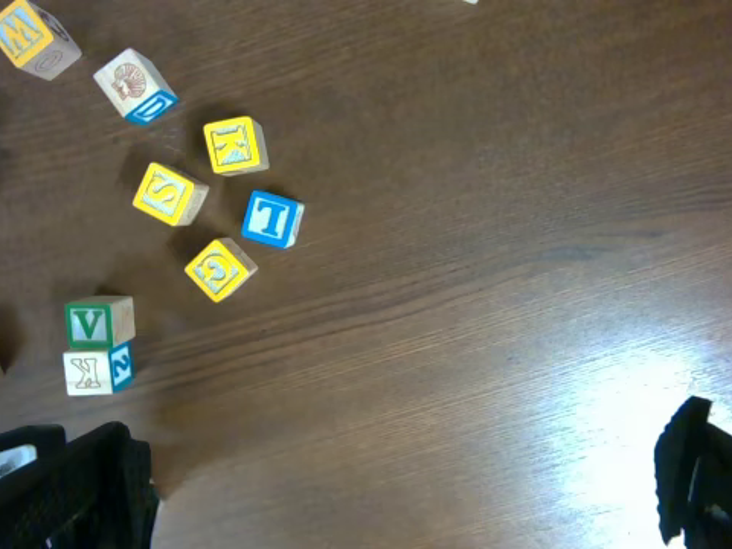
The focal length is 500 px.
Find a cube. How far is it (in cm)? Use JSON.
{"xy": [128, 78], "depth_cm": 30.1}
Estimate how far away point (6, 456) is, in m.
0.25
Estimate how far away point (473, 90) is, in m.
0.34
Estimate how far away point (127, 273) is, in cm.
34.7
